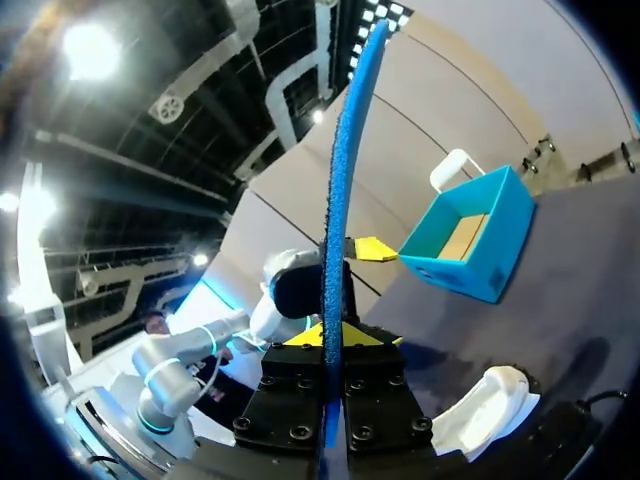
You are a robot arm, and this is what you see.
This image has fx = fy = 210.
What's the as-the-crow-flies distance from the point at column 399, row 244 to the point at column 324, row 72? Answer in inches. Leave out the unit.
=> 218
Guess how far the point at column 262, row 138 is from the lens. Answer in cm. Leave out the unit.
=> 516
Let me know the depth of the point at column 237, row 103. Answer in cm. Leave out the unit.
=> 347
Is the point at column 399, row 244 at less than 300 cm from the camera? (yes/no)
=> Yes.
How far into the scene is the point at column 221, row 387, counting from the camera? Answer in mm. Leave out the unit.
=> 949
